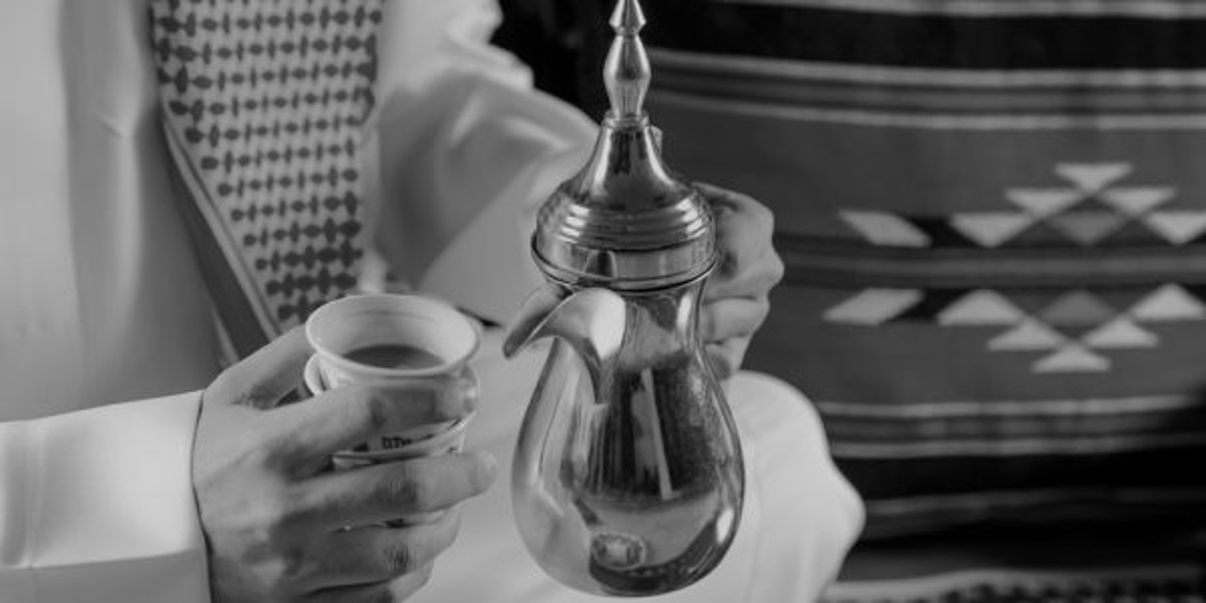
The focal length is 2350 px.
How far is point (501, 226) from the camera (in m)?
1.252
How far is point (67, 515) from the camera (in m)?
0.916
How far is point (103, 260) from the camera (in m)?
1.133
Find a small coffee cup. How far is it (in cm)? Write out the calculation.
Pixel: (392, 358)
Edges: (326, 304), (465, 423)
Span in pixels = √((465 - 326)² + (423 - 304)²) = 183 px
Physical span ≈ 6.7 cm
Distance from the camera = focal length × physical span / span in pixels = 2350 × 6.7 / 183 = 86.0 cm
